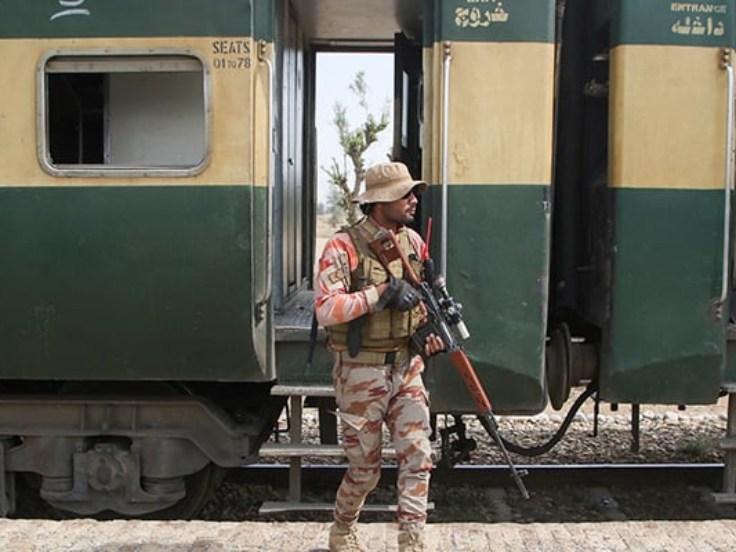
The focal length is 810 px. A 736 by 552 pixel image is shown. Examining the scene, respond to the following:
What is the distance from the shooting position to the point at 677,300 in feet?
14.0

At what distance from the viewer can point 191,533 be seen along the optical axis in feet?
13.1

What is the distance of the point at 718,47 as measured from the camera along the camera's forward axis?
13.7ft

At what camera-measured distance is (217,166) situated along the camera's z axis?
13.5 feet

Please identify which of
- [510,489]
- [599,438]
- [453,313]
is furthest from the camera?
[599,438]

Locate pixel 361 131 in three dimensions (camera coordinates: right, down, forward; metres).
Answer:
(-0.11, -2.39, 13.48)

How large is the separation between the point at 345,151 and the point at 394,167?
11.7m

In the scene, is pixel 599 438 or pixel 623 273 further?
pixel 599 438

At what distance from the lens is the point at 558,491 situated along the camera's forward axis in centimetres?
544

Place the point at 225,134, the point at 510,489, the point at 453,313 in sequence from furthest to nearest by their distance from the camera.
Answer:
the point at 510,489 → the point at 225,134 → the point at 453,313

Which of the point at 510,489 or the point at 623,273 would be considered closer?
the point at 623,273

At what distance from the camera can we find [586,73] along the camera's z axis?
4834mm

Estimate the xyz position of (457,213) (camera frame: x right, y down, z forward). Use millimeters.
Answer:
(465, -325, 4196)

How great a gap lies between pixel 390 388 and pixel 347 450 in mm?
330

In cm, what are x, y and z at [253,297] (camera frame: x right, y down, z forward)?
(-58, 11, 417)

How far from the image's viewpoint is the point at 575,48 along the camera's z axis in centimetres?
484

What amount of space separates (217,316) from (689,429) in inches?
184

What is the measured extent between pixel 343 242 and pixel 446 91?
48.5 inches

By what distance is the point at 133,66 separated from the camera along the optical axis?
4.16 m

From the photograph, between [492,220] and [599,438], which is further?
[599,438]

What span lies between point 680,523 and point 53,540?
3070mm

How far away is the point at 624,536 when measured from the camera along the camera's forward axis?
3887 mm

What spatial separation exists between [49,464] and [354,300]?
242 cm
